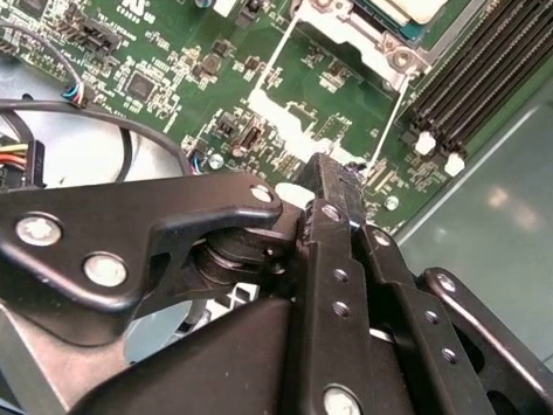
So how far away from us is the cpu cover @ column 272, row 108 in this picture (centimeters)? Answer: 19.0 centimeters
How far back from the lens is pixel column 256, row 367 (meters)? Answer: 0.071 meters
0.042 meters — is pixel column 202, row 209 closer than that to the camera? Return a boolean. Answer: false
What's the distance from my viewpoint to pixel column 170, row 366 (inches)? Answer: 2.6 inches
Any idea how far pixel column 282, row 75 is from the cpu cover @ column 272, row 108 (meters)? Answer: 0.046 meters
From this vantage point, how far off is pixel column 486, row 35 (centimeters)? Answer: 21.3 centimeters
